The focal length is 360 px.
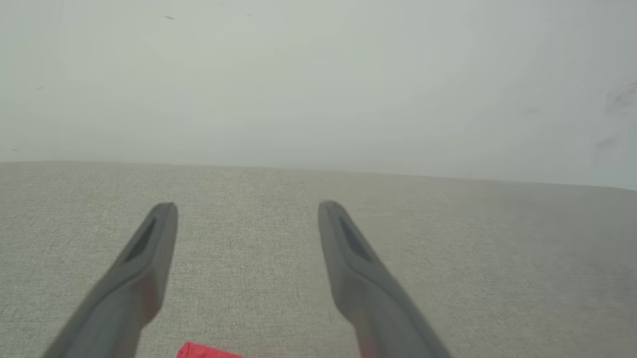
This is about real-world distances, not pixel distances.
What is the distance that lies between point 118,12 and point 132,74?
0.091 m

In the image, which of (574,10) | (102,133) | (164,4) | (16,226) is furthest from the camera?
(574,10)

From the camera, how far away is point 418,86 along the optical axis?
65.0 centimetres

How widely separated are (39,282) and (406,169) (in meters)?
0.624

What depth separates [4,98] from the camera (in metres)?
0.505

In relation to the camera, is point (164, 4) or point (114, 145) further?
point (114, 145)

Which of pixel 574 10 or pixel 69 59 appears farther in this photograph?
pixel 574 10

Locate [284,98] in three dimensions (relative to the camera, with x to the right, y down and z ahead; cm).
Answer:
(-6.0, -13.6, 60.8)

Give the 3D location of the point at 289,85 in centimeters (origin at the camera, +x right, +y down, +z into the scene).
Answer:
(-4.9, -15.5, 59.9)

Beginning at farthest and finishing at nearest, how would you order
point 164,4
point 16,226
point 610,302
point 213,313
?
1. point 164,4
2. point 610,302
3. point 16,226
4. point 213,313

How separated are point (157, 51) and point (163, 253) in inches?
21.20

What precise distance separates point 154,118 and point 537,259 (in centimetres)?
55.6

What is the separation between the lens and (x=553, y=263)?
1.244 feet

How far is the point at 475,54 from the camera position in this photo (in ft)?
2.113

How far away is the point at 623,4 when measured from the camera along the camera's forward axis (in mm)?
657

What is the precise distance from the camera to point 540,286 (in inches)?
13.50

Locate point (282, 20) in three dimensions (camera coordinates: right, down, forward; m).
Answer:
(-0.056, -0.241, 0.547)

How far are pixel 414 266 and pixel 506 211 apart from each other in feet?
0.625

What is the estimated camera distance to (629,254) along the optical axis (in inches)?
16.62

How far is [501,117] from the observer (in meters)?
0.716

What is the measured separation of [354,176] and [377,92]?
0.208 meters

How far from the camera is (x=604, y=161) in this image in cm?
82.0

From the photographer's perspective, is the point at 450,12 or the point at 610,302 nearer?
the point at 610,302
